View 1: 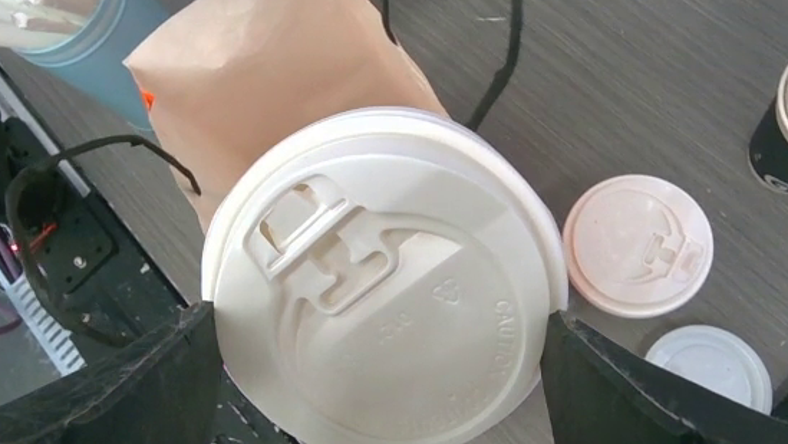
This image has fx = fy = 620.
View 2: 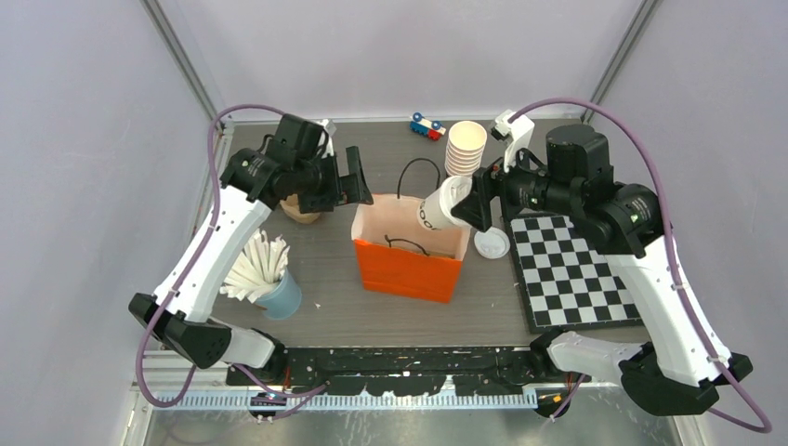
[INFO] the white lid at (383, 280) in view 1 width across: 8.2 cm.
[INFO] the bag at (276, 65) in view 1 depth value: 28.9 cm.
